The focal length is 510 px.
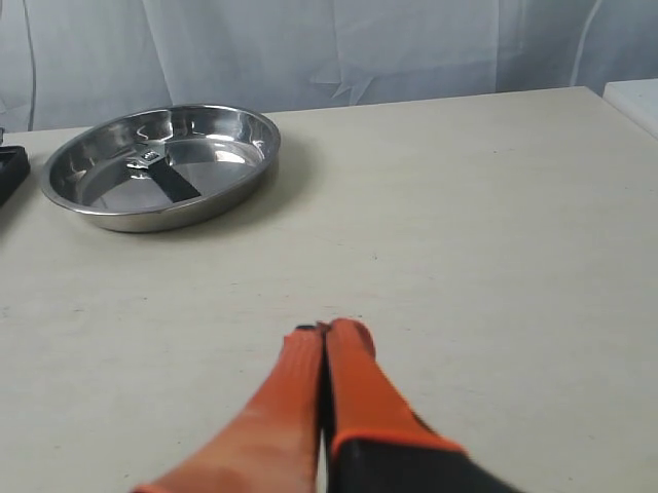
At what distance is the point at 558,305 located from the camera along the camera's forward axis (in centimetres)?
35.6

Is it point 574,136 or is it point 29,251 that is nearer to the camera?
point 29,251

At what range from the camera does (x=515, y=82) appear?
745 millimetres

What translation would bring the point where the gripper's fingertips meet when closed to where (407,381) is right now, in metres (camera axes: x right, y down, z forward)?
(0.050, 0.064, 0.193)

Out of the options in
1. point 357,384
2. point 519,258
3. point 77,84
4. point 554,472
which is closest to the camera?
point 357,384

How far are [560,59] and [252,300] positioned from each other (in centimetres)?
60.1

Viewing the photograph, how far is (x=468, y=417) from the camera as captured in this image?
0.955 ft

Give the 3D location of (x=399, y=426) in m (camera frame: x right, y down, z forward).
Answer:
(0.011, 0.030, 0.076)

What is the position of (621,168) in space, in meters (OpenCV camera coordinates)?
(0.283, -0.055, 0.493)

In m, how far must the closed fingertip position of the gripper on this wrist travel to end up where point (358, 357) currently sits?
0.02

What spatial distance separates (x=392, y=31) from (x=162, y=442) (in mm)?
582

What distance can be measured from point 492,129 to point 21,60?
63.1 centimetres

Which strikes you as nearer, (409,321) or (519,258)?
(409,321)

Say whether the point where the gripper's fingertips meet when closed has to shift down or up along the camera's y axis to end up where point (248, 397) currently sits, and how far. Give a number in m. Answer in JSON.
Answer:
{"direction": "down", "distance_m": 0.074}

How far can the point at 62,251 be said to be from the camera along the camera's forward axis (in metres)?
0.45

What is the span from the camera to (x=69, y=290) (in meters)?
0.41

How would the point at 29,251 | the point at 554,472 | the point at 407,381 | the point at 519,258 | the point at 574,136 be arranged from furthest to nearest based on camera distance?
the point at 574,136 → the point at 29,251 → the point at 519,258 → the point at 407,381 → the point at 554,472

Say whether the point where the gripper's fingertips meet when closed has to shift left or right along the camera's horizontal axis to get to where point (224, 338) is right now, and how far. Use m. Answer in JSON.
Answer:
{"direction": "left", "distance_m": 0.071}

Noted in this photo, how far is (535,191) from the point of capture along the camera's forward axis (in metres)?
0.47

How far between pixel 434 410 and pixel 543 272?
5.95 inches

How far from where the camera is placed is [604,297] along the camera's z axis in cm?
35.9

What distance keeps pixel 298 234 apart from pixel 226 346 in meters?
0.13

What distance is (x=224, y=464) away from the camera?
6.4 cm

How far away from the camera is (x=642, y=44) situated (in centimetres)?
72.3

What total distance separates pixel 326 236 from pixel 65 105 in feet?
1.70

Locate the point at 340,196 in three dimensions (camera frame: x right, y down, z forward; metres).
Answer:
(0.013, -0.028, 0.489)

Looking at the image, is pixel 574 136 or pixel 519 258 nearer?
pixel 519 258
